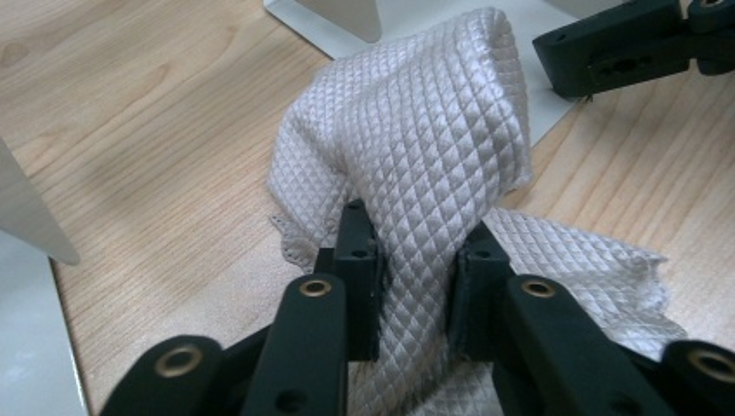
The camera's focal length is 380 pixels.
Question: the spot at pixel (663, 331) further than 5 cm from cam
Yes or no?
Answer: yes

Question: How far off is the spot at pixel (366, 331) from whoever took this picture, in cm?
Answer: Close to 7.5 cm.

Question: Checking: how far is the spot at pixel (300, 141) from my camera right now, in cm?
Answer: It's roughly 11.0 cm from the lens.

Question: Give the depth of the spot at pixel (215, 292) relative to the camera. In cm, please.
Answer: 11.4 cm from the camera.

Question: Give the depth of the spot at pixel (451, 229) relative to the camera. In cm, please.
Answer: Around 7.5 cm.

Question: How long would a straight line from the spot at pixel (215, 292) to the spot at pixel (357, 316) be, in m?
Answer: Somewhere around 0.060 m.

